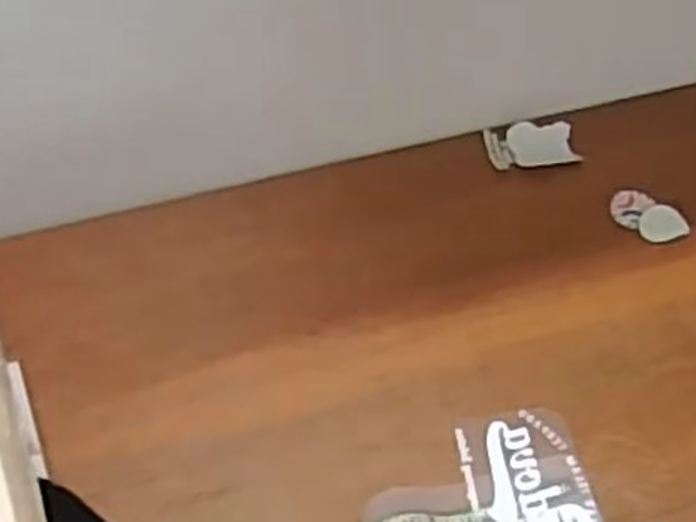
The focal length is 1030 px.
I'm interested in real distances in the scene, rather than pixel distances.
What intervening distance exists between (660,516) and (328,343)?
344mm

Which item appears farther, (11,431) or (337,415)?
(337,415)

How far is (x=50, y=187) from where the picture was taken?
3.577 ft

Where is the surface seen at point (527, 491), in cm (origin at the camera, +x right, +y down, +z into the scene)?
(15.6, 20.1, 87.4)

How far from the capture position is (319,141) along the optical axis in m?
1.178

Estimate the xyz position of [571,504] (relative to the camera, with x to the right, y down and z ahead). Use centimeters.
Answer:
(19.3, 21.1, 86.5)

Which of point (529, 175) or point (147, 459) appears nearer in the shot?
point (147, 459)

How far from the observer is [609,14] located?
1.199m

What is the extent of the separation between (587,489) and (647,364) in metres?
0.156

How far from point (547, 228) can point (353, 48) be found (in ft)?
0.955

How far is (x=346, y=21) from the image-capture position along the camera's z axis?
1134 mm

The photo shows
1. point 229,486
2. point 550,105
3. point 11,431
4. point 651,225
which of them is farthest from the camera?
point 550,105

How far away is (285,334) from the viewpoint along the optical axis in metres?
0.983

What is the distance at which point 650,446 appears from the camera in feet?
2.961

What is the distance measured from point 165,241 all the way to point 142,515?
309 millimetres

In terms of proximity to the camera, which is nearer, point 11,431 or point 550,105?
point 11,431

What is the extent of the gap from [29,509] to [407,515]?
291 mm

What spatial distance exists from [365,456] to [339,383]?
82 millimetres

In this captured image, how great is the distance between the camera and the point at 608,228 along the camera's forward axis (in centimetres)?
108.6

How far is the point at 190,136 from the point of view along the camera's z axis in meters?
1.135

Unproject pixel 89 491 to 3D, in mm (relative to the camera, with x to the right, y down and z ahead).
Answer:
(-204, 185, 849)

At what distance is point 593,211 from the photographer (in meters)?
1.103

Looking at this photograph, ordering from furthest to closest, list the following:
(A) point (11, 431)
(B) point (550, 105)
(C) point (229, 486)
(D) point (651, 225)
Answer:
1. (B) point (550, 105)
2. (D) point (651, 225)
3. (C) point (229, 486)
4. (A) point (11, 431)
